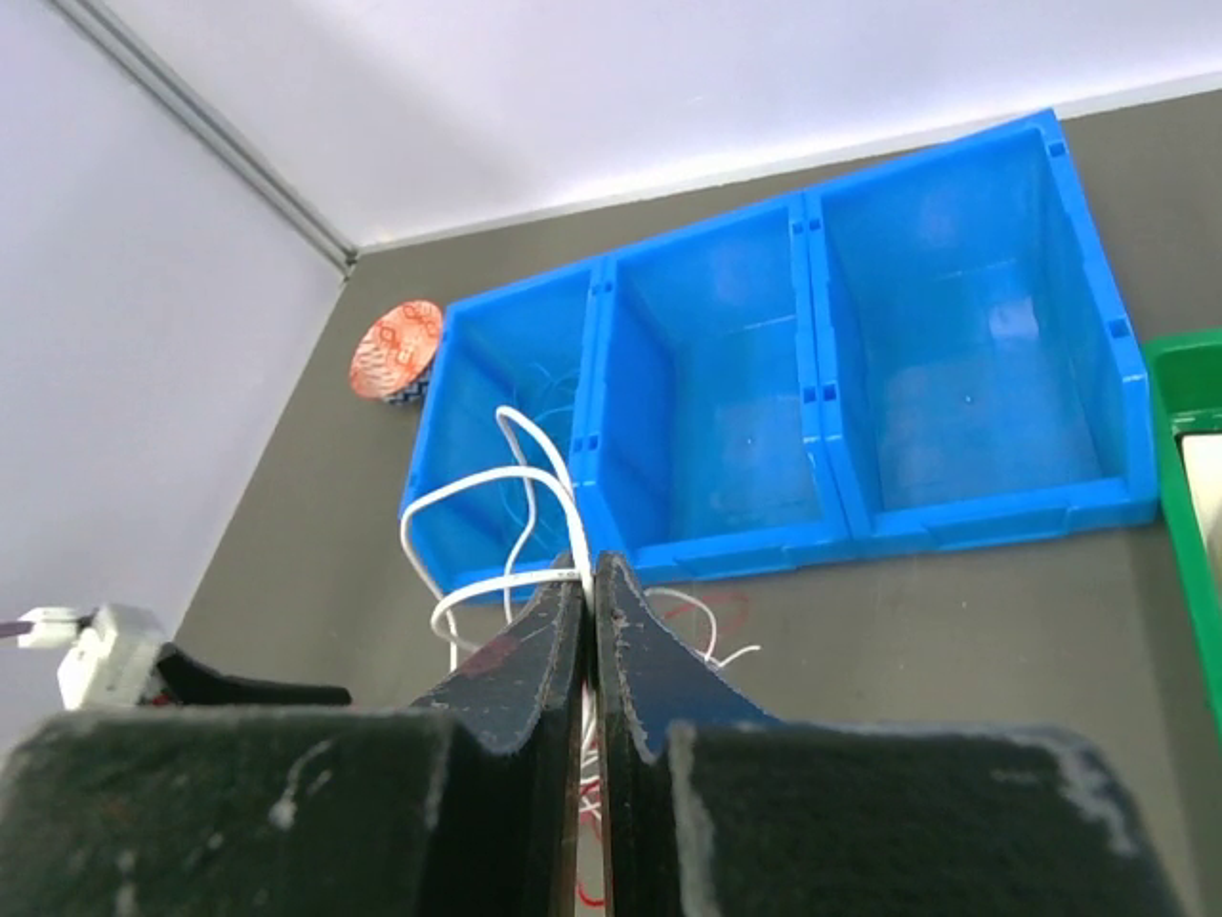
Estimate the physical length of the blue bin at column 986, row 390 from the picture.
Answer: About 24.8 cm
